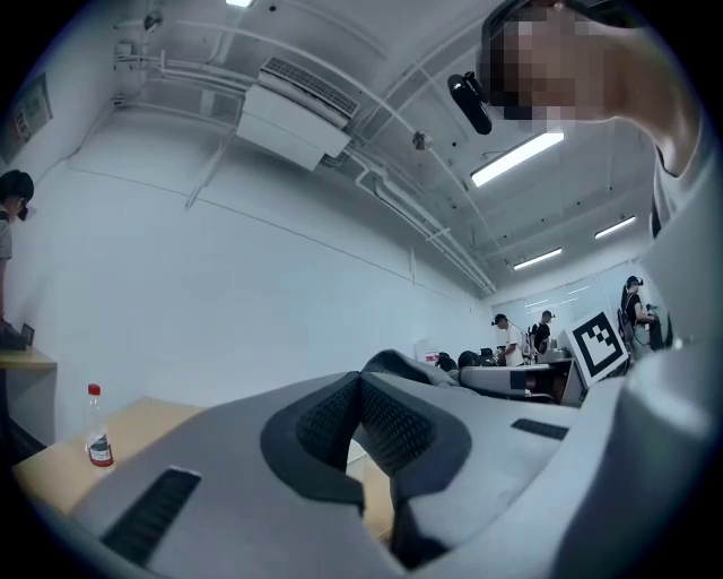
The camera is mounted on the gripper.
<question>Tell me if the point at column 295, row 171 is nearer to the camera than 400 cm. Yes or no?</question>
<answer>yes</answer>
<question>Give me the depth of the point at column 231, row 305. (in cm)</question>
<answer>97.8 cm or so.</answer>
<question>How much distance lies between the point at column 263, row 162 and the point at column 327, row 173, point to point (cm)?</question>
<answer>82.1 cm</answer>
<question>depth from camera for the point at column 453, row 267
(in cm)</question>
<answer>Its depth is about 396.7 cm.</answer>
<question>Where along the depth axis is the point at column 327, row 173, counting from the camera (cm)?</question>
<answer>Somewhere near 197.3 cm.</answer>
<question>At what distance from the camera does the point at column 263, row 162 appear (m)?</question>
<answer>1.429 m, roughly.</answer>
